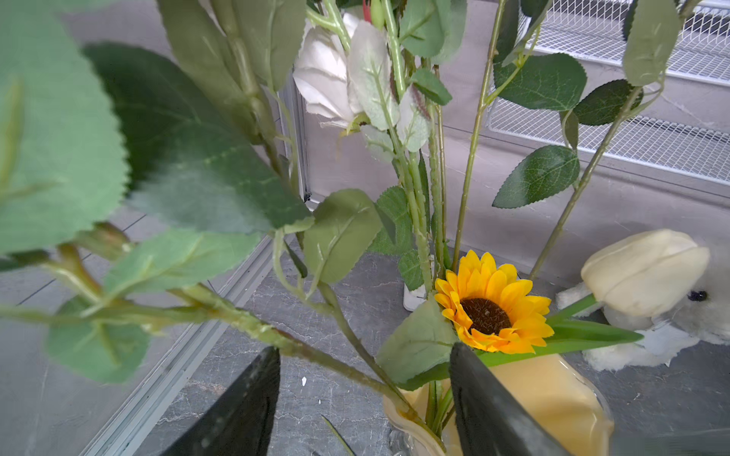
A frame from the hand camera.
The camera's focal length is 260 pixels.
- Teleop check: in the wrist view, should I jog up or down to line up with the leaf near (x=546, y=173), and how far in m? Digits only. Count up as positive.
= +0.037
- Compute the distance between the fingertips and the yellow vase. (in m) Digits only.
= 0.179
- I need to center on the leaf near (x=546, y=173). Shift left or right?
= right
- Along the approach axis only, how far from the fingertips to the leaf near (x=546, y=173) in m? Digits only.
= 0.100
